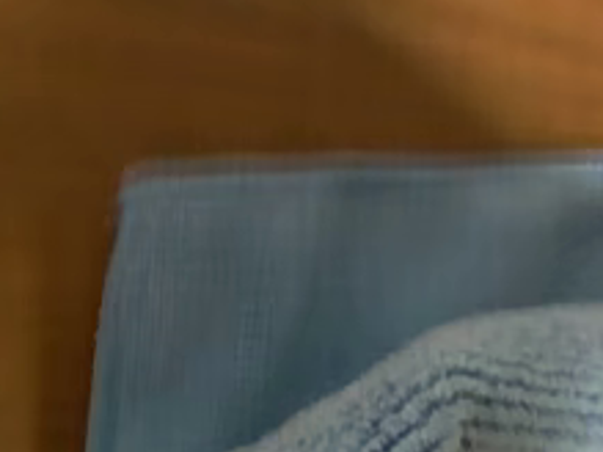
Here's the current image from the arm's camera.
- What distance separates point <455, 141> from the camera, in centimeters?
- About 19.5 centimeters
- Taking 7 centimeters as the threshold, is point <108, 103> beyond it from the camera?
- Yes
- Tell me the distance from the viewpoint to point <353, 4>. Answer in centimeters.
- About 19.0 centimeters
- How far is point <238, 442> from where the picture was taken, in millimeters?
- About 170 millimeters
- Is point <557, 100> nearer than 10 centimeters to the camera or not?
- No
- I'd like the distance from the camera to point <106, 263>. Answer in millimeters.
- About 167 millimeters
